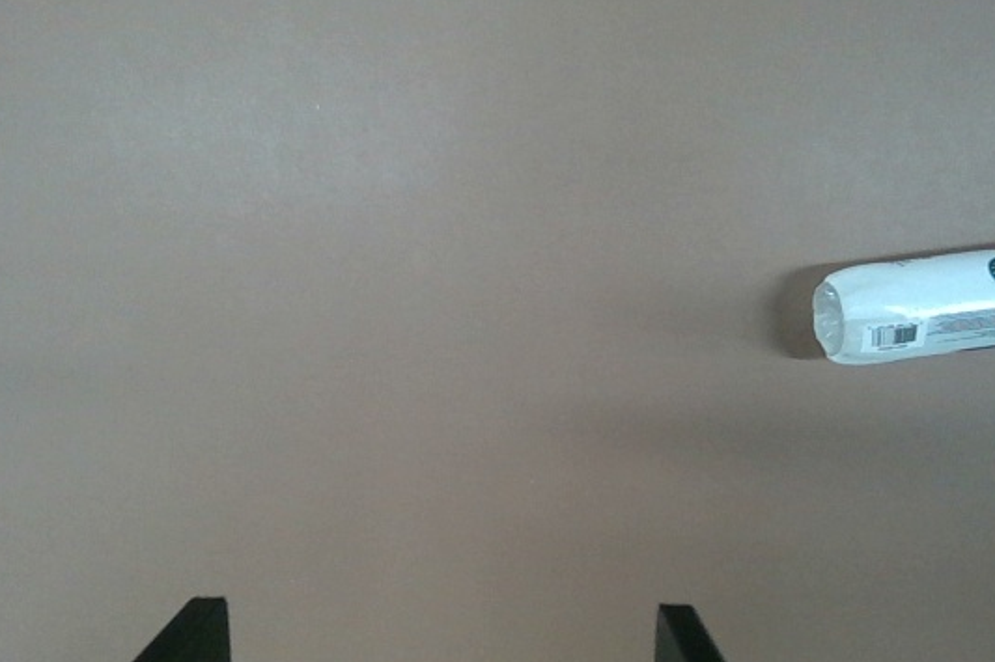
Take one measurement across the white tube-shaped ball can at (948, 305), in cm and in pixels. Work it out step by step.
Actual size ~ 7.2 cm
Edges: (942, 254), (955, 352)
Size in pixels = sqrt((955 - 942)**2 + (352 - 254)**2) = 99 px
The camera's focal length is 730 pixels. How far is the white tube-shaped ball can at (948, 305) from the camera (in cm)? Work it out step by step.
Distance = focal length * actual size / size in pixels = 730 * 7.2 / 99 = 53.1 cm
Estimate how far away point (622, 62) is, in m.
0.547
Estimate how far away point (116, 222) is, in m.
0.589
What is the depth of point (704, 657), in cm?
12.6
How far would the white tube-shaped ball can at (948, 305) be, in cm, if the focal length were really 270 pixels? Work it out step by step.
Distance = focal length * actual size / size in pixels = 270 * 7.2 / 99 = 19.6 cm
